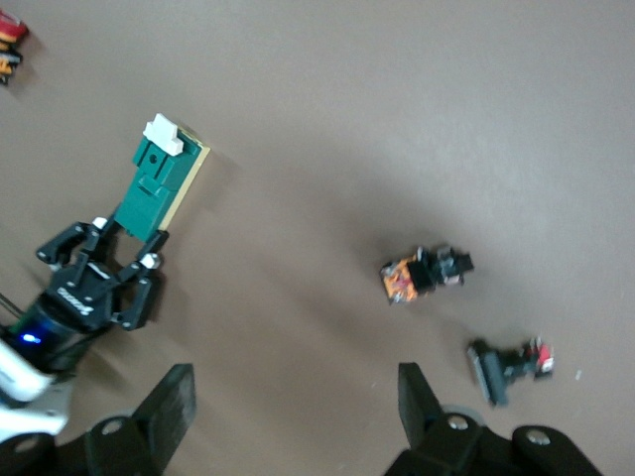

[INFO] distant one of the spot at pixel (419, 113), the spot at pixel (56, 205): spot at pixel (56, 205)
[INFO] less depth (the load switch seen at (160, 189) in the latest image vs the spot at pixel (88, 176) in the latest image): load switch seen at (160, 189) in the latest image
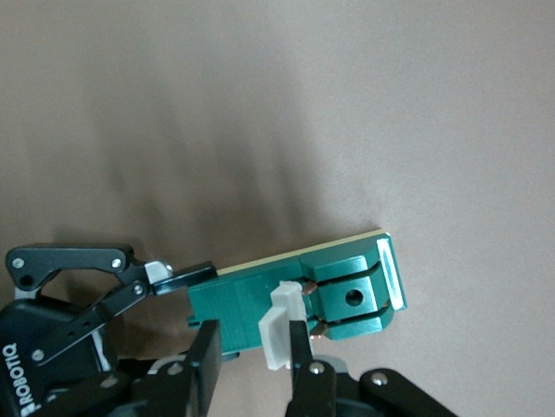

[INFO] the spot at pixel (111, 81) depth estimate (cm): 23.3
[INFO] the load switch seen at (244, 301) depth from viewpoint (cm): 19.9
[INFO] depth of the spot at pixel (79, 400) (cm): 10.1
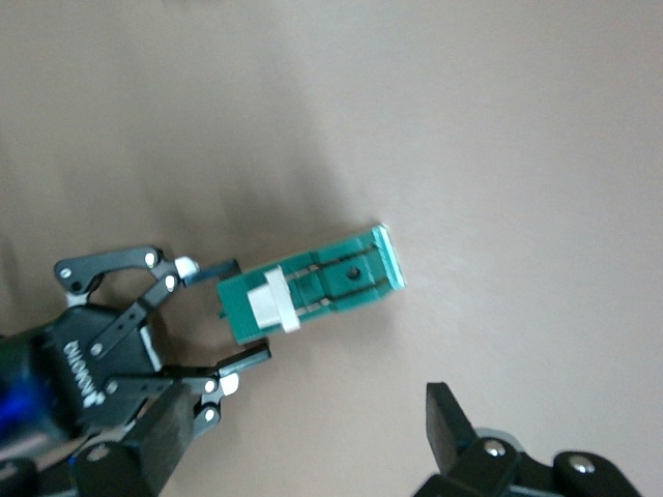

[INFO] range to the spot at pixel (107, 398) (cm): 24.5
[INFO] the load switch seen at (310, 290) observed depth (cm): 25.9
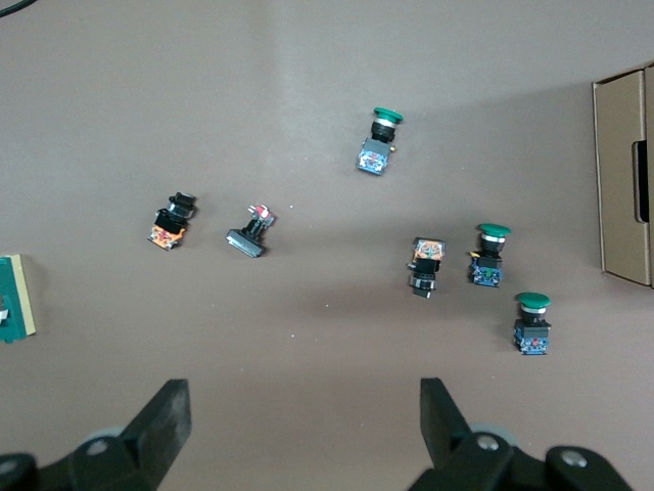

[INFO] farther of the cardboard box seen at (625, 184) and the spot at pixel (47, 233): spot at pixel (47, 233)
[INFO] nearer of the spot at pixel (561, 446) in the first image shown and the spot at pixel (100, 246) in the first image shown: spot at pixel (561, 446) in the first image shown
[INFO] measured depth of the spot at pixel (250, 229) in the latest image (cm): 52.2
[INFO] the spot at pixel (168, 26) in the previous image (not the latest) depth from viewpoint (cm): 28.7
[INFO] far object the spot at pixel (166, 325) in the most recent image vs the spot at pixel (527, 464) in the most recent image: spot at pixel (166, 325) in the most recent image
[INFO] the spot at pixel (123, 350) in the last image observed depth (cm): 58.7
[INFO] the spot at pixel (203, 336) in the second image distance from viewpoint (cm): 14.5
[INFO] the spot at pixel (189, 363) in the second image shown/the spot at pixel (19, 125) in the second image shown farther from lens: spot at pixel (19, 125) in the second image shown
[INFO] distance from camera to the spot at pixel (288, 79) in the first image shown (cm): 36.6
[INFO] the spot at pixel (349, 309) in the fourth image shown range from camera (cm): 55.3
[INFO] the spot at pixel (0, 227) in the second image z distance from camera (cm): 24.3
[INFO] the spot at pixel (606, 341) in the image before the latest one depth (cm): 28.7
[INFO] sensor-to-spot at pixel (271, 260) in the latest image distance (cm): 54.8
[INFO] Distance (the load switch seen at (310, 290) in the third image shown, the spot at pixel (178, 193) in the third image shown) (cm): 12.4
